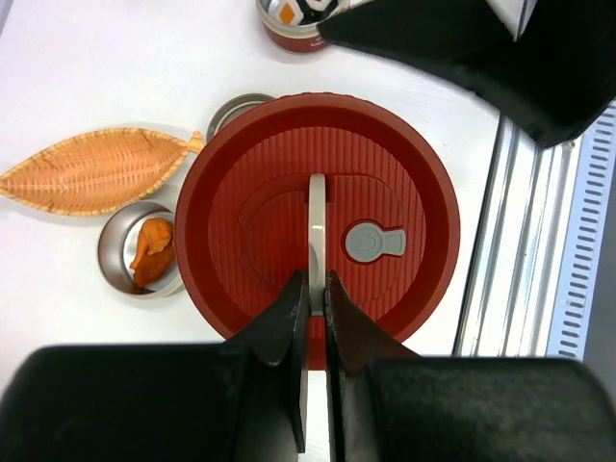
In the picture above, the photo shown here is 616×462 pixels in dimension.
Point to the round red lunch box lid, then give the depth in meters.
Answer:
(261,192), 0.168 meters

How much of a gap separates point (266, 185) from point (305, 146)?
0.024 metres

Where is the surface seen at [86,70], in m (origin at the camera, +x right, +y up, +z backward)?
(-0.315, 0.224, -0.516)

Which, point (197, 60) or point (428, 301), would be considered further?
point (197, 60)

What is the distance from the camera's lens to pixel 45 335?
472mm

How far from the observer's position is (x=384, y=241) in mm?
169

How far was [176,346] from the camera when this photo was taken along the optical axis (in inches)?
1.39

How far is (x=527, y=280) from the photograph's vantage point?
1.403 ft

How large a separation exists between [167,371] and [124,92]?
56.9 cm

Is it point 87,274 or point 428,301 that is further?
point 87,274

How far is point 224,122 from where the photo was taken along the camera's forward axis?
47.8cm

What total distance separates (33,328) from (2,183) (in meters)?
0.185

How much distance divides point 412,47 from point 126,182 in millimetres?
421

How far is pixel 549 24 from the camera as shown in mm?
157

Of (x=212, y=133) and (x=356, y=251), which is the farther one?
(x=212, y=133)

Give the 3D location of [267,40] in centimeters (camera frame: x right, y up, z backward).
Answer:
(-6.1, 25.4, -49.8)

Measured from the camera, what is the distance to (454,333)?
0.429 metres

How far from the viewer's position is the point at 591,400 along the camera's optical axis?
0.032 meters

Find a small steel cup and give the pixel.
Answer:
(114, 252)
